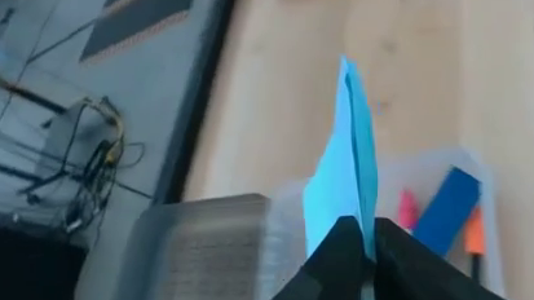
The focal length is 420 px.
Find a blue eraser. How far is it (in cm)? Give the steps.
Location: (445, 215)
Edge pixels: (432, 200), (464, 221)
Span in the image = sqrt((464 - 432)**2 + (221 - 200)**2) = 38 px
Actual span ~ 1.9 cm
Distance from the camera = focal length * actual span / span in the image = 420 * 1.9 / 38 = 21.0 cm
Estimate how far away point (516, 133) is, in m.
0.226
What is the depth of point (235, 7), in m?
0.463
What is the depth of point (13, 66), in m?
4.226
